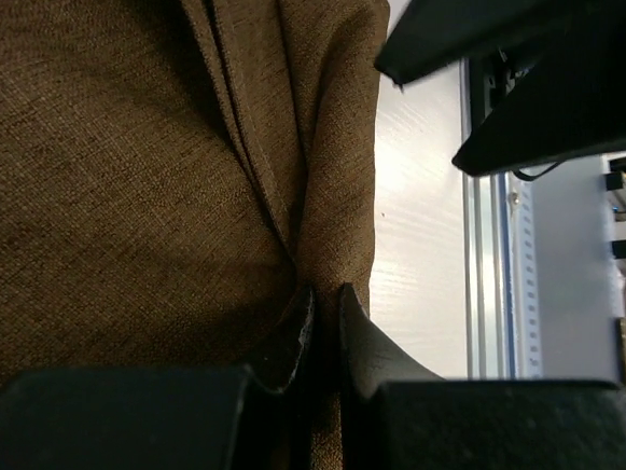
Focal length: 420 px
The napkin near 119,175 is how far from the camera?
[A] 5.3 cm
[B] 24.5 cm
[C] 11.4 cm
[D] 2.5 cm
C
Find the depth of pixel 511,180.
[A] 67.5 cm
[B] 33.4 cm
B
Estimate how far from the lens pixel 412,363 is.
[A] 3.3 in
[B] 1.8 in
A
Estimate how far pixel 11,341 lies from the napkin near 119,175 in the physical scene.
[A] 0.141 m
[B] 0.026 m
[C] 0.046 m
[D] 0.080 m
C
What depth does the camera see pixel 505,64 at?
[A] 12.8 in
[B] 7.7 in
A
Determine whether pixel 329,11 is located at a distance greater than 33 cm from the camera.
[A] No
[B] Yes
A
